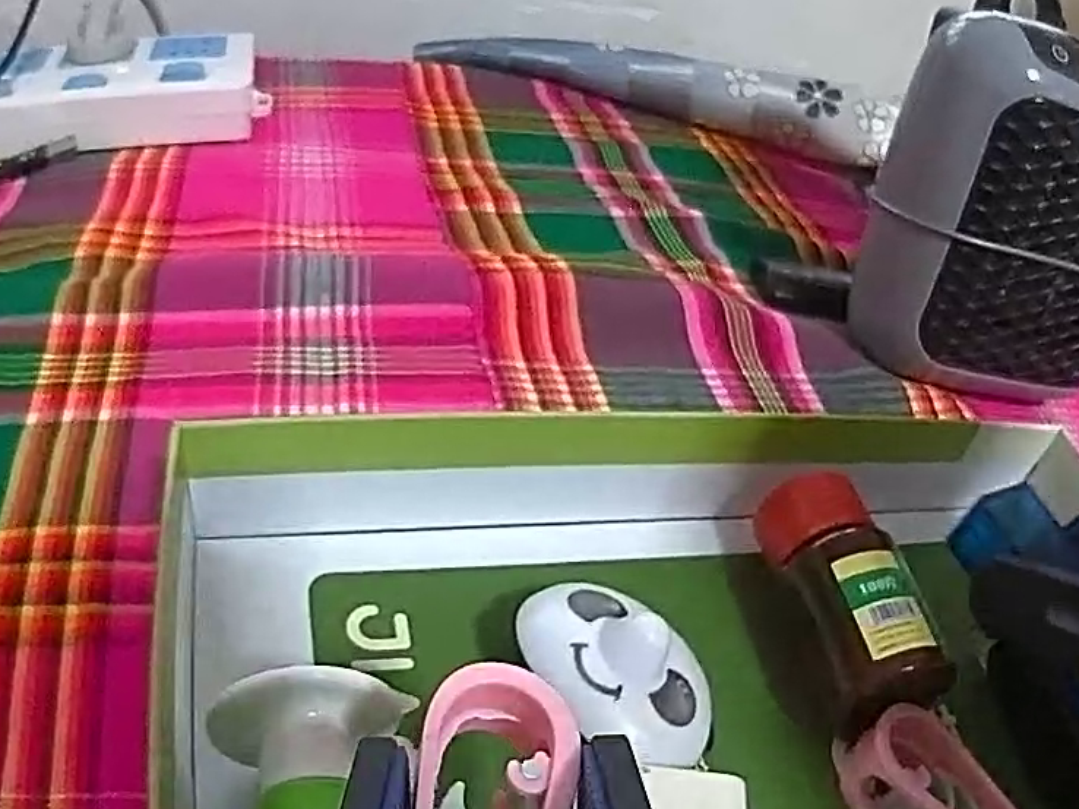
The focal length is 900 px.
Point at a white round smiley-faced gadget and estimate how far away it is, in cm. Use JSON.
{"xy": [629, 676], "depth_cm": 16.0}
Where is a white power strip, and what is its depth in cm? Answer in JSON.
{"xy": [182, 88], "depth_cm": 31.1}
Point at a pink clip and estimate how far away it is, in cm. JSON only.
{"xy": [490, 697], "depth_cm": 12.1}
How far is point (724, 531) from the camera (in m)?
0.218
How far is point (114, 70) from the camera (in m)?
0.317
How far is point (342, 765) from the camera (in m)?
0.138
